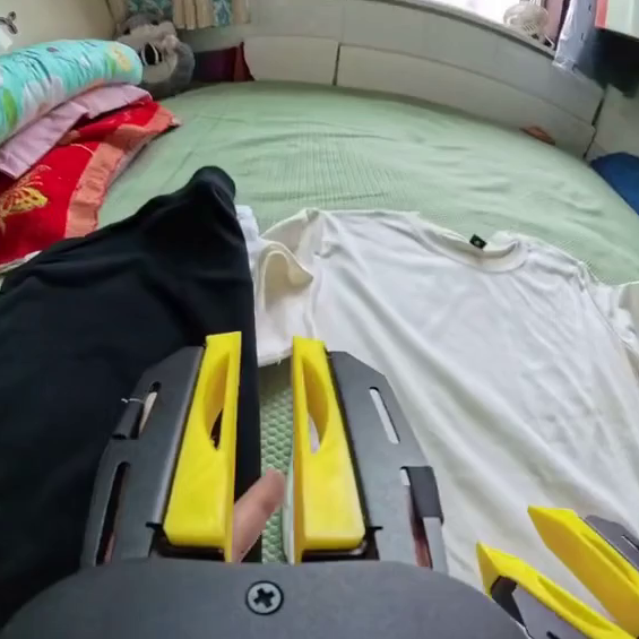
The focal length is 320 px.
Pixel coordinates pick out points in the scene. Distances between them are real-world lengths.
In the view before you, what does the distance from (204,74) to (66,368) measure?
163.7 cm

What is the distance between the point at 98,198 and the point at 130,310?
412 mm

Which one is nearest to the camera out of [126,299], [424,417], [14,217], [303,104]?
[126,299]

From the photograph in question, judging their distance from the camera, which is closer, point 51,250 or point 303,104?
point 51,250

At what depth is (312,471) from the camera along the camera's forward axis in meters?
0.073

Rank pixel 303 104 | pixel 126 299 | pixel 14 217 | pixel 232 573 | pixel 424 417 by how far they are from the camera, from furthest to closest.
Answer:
pixel 303 104, pixel 14 217, pixel 424 417, pixel 126 299, pixel 232 573

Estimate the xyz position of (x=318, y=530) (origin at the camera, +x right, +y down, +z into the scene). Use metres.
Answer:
(0.001, 0.046, 0.060)

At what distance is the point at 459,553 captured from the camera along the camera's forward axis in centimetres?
22.7

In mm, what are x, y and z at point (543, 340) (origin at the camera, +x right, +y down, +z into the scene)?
(320, 21, 396)

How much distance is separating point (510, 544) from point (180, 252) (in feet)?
1.410

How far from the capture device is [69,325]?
0.237 metres

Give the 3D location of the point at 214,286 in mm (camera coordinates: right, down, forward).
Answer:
(-88, -29, 259)

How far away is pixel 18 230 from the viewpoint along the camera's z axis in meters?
0.379

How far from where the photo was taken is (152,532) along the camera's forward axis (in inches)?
2.02

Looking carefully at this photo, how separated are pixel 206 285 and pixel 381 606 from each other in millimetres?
257

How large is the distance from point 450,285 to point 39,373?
0.487m

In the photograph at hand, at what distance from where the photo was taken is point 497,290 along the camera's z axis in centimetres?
43.8

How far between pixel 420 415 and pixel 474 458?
73mm

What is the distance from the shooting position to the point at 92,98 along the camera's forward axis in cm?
53.5

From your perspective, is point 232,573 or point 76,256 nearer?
point 232,573

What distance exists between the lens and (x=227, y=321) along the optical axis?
0.246 meters

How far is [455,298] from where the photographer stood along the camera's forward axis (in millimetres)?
414

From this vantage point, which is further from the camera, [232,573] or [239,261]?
[239,261]
